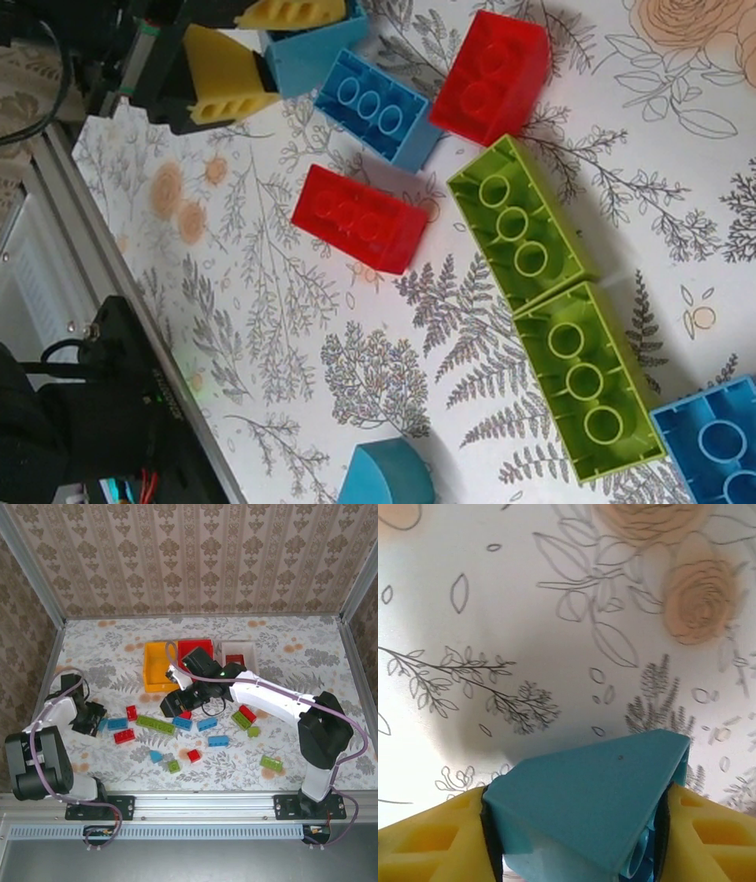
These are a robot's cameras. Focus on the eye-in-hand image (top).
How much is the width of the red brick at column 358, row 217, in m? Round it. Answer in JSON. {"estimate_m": 0.03}
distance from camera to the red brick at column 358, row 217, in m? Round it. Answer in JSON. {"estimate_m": 0.27}
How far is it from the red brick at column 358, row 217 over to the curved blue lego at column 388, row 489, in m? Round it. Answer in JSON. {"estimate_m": 0.12}
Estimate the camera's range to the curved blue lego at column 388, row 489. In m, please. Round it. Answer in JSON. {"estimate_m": 0.24}
